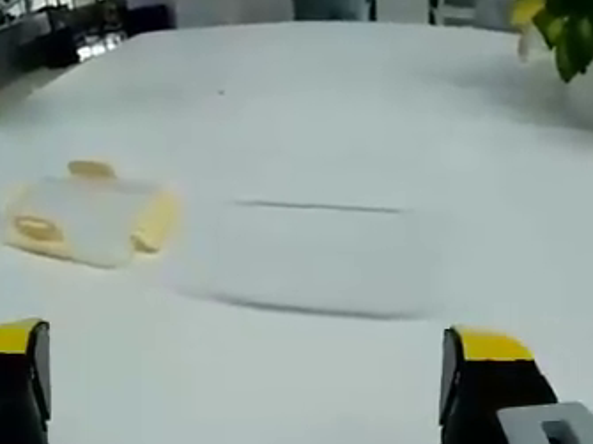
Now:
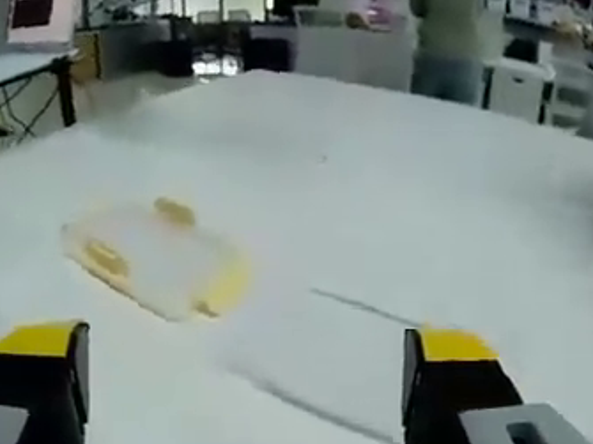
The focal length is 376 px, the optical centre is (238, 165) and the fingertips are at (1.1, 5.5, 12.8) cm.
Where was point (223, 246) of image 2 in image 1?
[148, 189]
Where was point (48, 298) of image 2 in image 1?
out of view
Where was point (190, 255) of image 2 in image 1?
[117, 206]
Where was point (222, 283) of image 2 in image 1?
[154, 221]
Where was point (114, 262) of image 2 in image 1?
[47, 231]
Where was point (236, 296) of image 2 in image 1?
[171, 228]
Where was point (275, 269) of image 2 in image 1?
[200, 195]
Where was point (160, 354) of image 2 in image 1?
[113, 301]
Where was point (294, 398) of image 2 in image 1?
[254, 302]
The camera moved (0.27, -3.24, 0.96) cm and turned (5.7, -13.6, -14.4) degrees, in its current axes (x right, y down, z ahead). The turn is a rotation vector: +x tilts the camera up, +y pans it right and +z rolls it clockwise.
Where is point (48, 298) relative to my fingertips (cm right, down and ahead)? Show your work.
Match in image 1: out of view, so can't triangulate
Estimated depth ≈ 28.8 cm
Right of the camera ≈ -16.9 cm
Down from the camera ≈ 11.8 cm
Offset = (right, down, depth) − fingertips = (-16.9, 11.8, 28.8) − (1.1, 5.5, 12.8) = (-18.0, 6.3, 16.0) cm
Between the fingers? no
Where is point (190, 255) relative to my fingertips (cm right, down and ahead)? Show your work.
Match in image 1: (117, 206)
Lens distortion: too large to triangulate
Estimated depth ≈ 35.2 cm
Right of the camera ≈ -4.6 cm
Down from the camera ≈ 8.7 cm
Offset = (right, down, depth) − fingertips = (-4.6, 8.7, 35.2) − (1.1, 5.5, 12.8) = (-5.7, 3.2, 22.4) cm
Between the fingers? no
